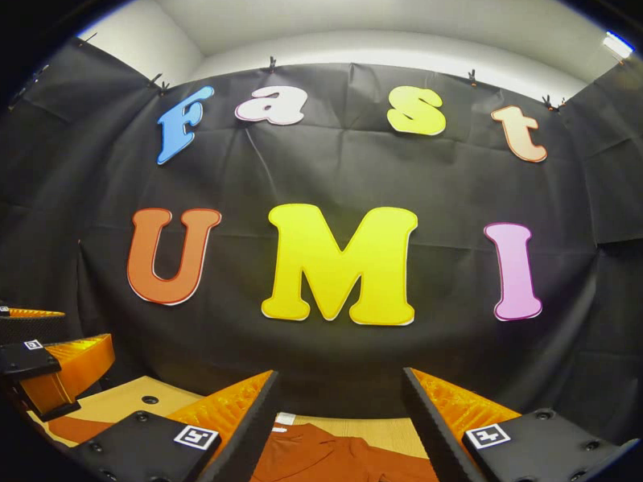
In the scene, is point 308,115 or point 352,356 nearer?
point 352,356

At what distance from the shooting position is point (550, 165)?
0.604 metres

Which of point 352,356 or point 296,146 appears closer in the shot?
point 352,356

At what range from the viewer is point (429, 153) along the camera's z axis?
0.659 meters

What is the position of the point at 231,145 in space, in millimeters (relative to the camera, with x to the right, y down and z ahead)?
(-270, -324, 685)

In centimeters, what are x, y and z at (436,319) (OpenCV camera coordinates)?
(26.5, 20.3, 52.8)

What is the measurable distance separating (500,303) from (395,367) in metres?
0.328

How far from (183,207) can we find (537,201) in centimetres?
105.5

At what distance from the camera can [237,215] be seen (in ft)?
2.083

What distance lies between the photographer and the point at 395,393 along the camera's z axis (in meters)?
0.529

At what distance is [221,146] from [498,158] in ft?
2.804

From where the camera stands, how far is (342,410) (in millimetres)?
551

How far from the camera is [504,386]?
0.496 meters

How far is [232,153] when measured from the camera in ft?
2.228

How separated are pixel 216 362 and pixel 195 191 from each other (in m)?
0.526

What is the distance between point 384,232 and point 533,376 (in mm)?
706

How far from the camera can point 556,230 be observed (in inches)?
21.68

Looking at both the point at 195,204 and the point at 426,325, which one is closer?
the point at 426,325

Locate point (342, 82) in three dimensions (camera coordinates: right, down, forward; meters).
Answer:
(0.057, -0.629, 0.736)

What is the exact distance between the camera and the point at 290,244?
1.960 feet

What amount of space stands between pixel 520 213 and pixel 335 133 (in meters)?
0.599
